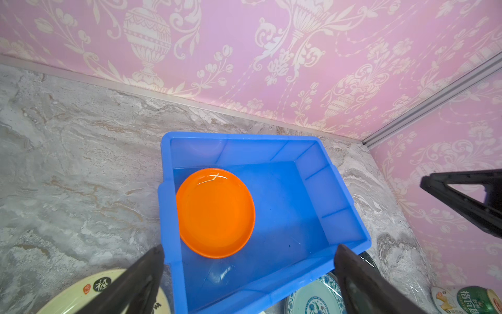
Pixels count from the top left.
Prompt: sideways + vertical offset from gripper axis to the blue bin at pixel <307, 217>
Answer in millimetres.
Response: In gripper coordinates, pointing the fingers straight at the blue bin at pixel <307, 217> calls for a shift of 144 millimetres right and 229 millimetres down.

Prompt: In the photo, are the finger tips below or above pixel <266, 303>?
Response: In the photo, the finger tips are above pixel <266, 303>.

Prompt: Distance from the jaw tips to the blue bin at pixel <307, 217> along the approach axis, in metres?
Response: I'd say 0.251 metres.

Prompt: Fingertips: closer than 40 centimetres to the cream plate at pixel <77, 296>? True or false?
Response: true

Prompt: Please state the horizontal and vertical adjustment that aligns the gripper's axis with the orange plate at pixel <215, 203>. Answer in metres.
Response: To line the gripper up with the orange plate at pixel <215, 203> in its own frame, it should move 0.061 metres left and 0.138 metres down.

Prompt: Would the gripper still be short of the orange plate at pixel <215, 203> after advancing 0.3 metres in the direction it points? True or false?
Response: false

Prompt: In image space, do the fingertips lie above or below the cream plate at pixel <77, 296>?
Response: The fingertips appear above the cream plate at pixel <77, 296> in the camera image.

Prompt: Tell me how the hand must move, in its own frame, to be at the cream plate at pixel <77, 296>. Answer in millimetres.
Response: Using the gripper's own axes, the move from the fingertips to the cream plate at pixel <77, 296> is 203 millimetres left, 147 millimetres down and 57 millimetres forward.

